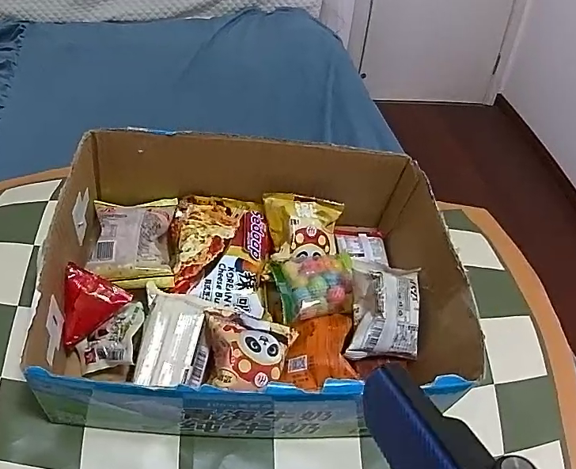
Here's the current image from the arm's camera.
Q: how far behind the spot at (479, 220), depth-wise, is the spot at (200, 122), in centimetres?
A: 50.5
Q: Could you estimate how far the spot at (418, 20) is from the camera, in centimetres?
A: 188.7
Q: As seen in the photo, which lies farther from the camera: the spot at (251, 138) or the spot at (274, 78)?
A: spot at (274, 78)
